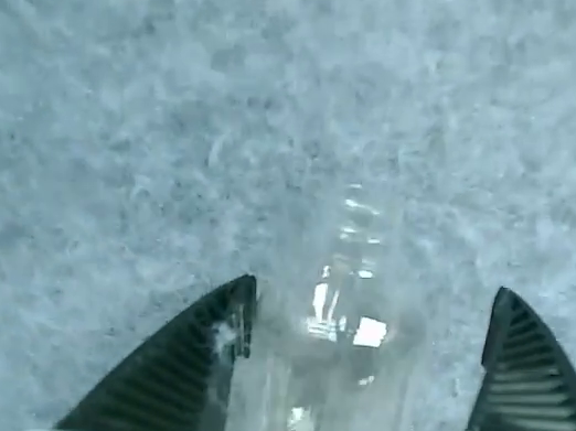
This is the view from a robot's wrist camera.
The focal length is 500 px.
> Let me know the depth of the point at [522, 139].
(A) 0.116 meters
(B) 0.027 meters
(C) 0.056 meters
(A) 0.116 meters
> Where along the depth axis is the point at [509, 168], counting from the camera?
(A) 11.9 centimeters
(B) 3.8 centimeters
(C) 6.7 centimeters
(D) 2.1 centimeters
(A) 11.9 centimeters
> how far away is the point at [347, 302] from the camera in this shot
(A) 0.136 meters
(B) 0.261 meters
(A) 0.136 meters
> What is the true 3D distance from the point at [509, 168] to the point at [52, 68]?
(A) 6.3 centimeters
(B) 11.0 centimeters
(B) 11.0 centimeters
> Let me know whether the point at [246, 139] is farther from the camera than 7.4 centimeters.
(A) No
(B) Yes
(B) Yes
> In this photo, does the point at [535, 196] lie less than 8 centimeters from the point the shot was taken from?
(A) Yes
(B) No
(B) No
